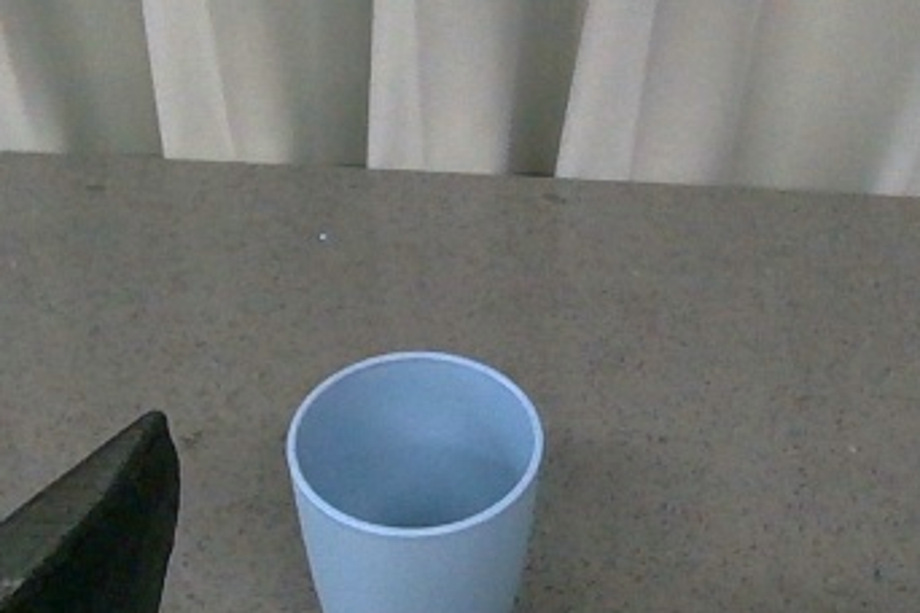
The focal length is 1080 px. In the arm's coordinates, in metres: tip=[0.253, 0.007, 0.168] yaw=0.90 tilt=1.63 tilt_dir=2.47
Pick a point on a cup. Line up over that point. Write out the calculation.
Cup: pixel (418, 447)
Going straight down, the gripper lands: below the image
Offset right in the image: about -0.039 m
Offset up in the image: about 0.228 m
Image right, in the arm's axes = (cos(yaw), sin(yaw)) = (cos(0.90), sin(0.90)) = (0.622, 0.783)
Image up, in the arm's axes = (-sin(yaw), cos(yaw)) = (-0.783, 0.622)
Move = offset right * image right + offset up * image up = -0.039 * (0.622, 0.783) + 0.228 * (-0.783, 0.622) = (-0.203, 0.111) m
New position = tip + move = (0.253, 0.007) + (-0.203, 0.111) = (0.050, 0.118) m
Distance to move = sqrt((-0.203)^2 + 0.111^2) = 0.231 m
Lined up before moving (within 0.02 m)? 0.231 >= 0.02, so no
